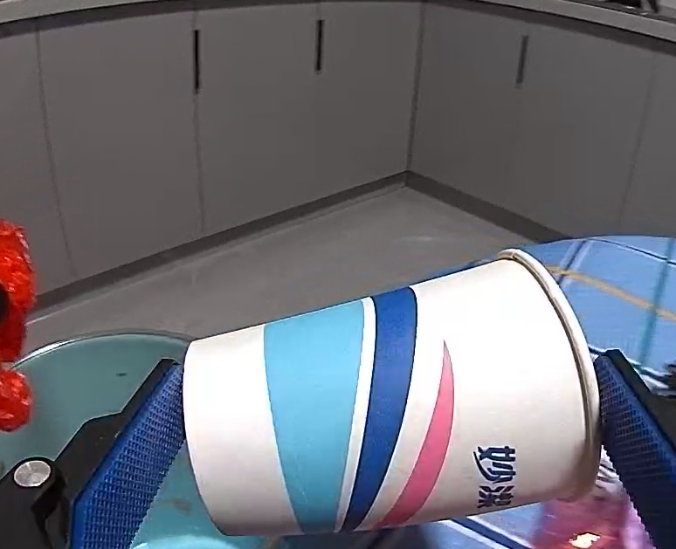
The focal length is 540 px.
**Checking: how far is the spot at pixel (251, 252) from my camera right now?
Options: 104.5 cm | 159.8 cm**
159.8 cm

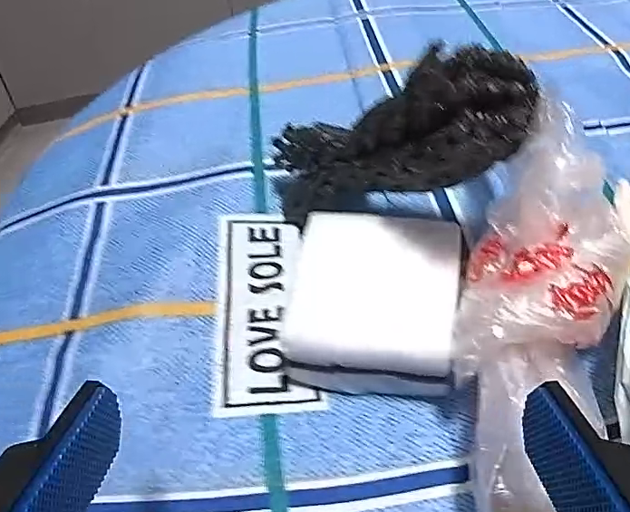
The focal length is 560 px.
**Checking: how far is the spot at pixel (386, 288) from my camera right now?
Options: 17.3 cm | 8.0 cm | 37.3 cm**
17.3 cm

